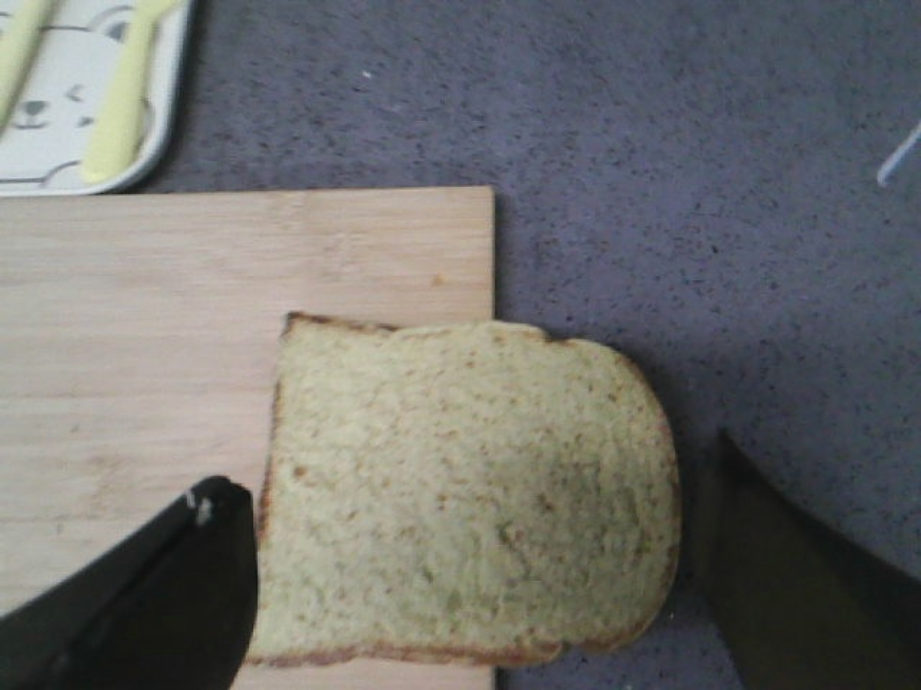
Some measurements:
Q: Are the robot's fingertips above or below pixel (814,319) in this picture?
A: Below.
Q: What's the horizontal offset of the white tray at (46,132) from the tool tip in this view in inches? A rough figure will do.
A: 8 inches to the left.
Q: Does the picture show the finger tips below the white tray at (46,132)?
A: Yes.
